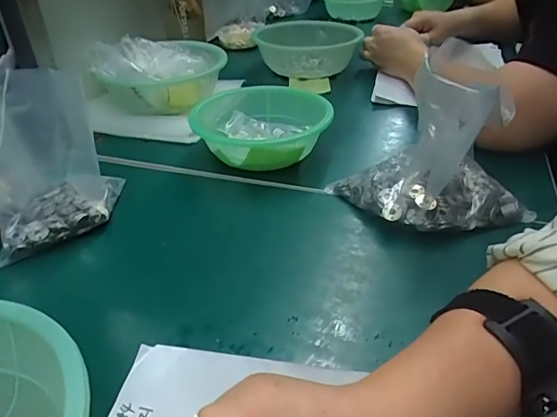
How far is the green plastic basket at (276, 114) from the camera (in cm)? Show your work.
Edge pixels: (188, 118), (333, 118)
True size: about 17.4 cm
Size in pixels = 333 - 188 = 145 px
Focal length: about 450 px
Depth = focal length * true size / size in pixels = 450 * 17.4 / 145 = 54.0 cm
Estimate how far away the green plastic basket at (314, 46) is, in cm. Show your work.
Edge pixels: (252, 38), (363, 38)
True size: about 20.4 cm
Size in pixels = 363 - 252 = 111 px
Depth = focal length * true size / size in pixels = 450 * 20.4 / 111 = 82.7 cm
